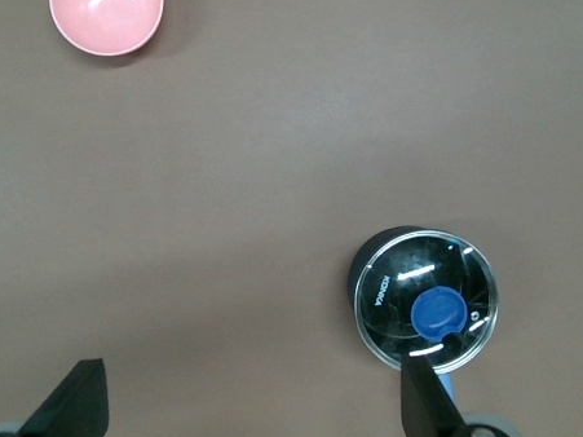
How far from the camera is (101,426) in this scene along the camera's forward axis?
15.0 centimetres

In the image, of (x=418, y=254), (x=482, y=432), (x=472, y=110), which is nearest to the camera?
(x=482, y=432)

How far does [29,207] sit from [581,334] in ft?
2.502

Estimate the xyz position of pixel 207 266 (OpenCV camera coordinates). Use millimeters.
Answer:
(-111, 63, 668)

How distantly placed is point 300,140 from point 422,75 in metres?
0.182

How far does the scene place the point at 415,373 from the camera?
0.452ft

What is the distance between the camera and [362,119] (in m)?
0.655

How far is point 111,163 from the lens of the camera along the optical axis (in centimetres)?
65.0

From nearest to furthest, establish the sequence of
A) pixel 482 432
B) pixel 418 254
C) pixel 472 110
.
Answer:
pixel 482 432 → pixel 418 254 → pixel 472 110

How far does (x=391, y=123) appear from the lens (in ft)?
2.153

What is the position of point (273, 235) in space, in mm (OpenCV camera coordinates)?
(-24, 22, 666)

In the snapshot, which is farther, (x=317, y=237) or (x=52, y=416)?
(x=317, y=237)

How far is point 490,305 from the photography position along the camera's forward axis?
59.6 cm

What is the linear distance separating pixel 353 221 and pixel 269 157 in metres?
0.140

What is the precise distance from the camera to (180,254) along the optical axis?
2.182 feet

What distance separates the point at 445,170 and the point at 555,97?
17.7 centimetres

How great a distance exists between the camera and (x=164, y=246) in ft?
2.176

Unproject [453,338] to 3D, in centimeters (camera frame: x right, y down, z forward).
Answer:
(18.8, 13.8, 59.3)

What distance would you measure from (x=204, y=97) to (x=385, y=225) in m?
0.293

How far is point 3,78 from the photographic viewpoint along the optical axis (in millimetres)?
633

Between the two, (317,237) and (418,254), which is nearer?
(418,254)

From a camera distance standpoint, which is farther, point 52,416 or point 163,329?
point 163,329

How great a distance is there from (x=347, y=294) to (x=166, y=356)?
25.5 cm
